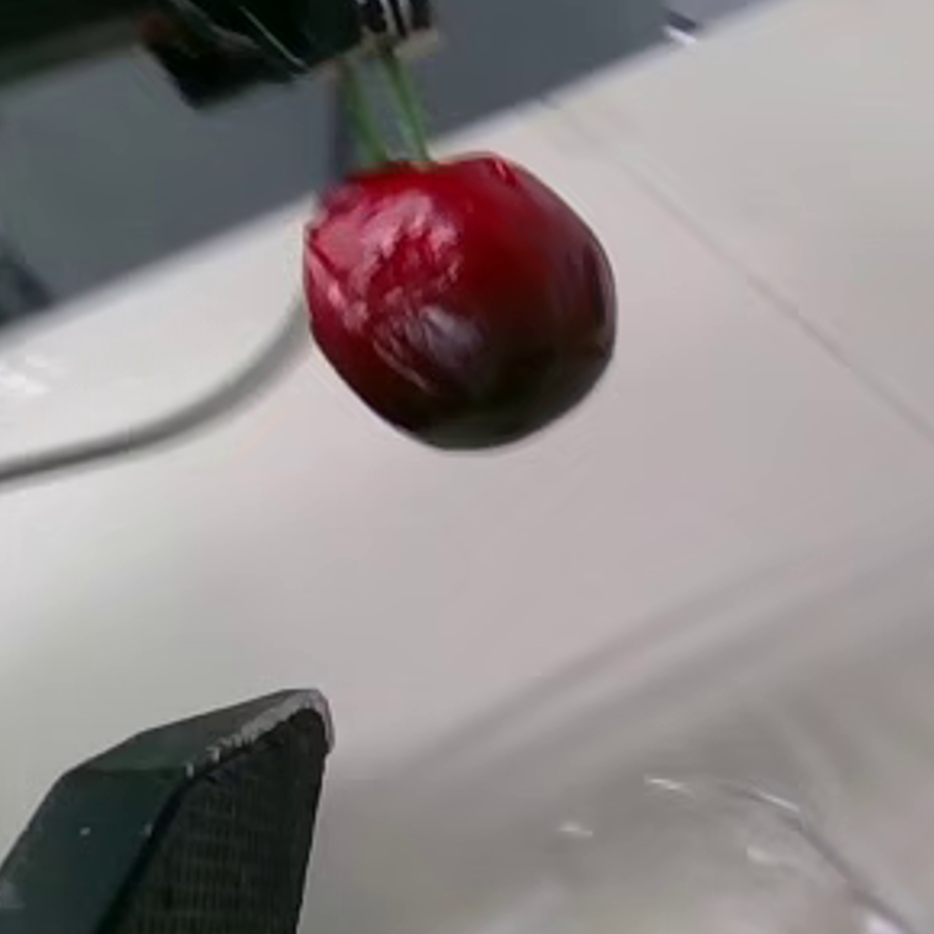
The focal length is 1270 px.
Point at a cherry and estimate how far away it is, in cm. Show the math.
Pixel: (462, 288)
Opposite edges: (314, 316), (612, 289)
Span in pixels = √((612 − 314)² + (316 − 289)²) = 299 px
Real span ≈ 3.7 cm
Depth = focal length × real span / span in pixels = 1270 × 3.7 / 299 = 15.7 cm
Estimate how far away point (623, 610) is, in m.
0.45
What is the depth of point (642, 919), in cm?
36.3
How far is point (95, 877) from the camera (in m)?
0.07
